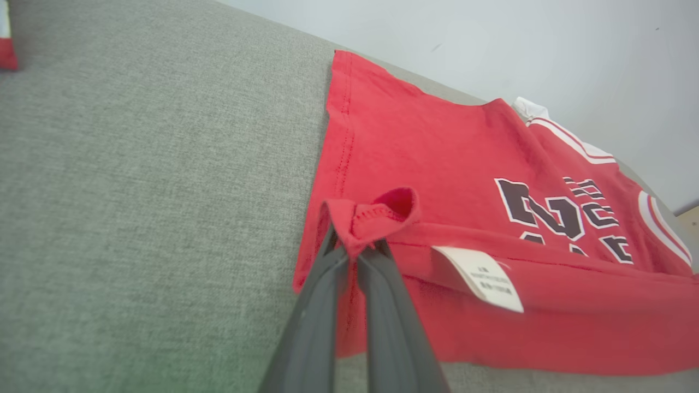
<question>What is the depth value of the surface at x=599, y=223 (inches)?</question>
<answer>about 9.3 in</answer>
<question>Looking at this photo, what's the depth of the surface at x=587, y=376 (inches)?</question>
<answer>about 6.1 in</answer>
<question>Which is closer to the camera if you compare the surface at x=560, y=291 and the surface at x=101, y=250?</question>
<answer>the surface at x=101, y=250</answer>
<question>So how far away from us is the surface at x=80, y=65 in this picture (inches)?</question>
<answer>about 5.5 in</answer>
